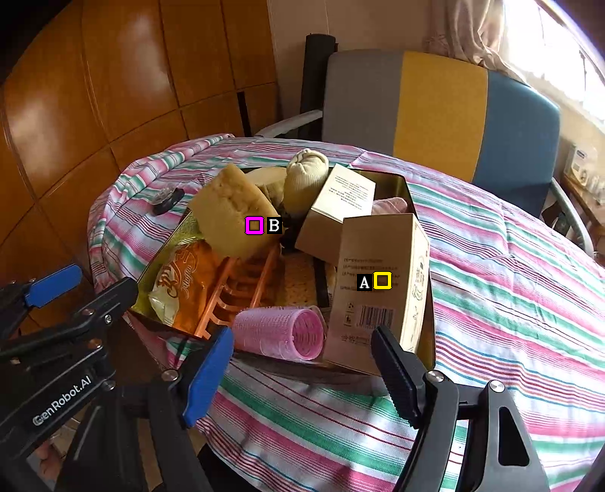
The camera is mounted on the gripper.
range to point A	124 mm
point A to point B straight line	105 mm
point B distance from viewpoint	178 mm
